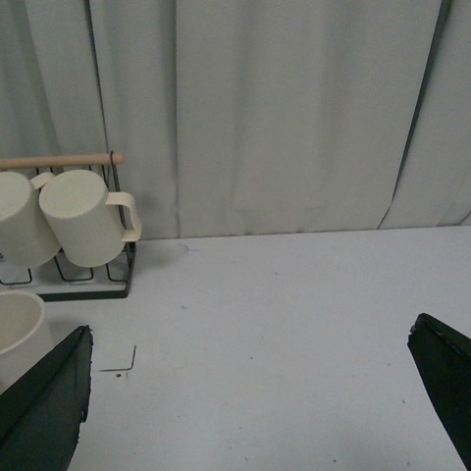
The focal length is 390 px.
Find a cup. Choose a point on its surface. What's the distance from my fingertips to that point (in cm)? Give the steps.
Where the fingertips would meet: pixel (234, 328), depth ~ 10.0 cm
Cup: pixel (78, 205), depth ~ 42.5 cm
Forward = object depth - fingertip depth = 42.5 - 10.0 = 32.5 cm
Right of the fingertips ~ -14.5 cm
Down from the fingertips ~ -6.0 cm
Straight-line distance = sqrt(forward**2 + right**2 + down**2) = sqrt(32.5**2 + (-14.5)**2 + (-6.0)**2) = 36.1 cm
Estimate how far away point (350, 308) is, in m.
0.497
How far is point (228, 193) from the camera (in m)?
0.599
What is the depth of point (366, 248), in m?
0.617
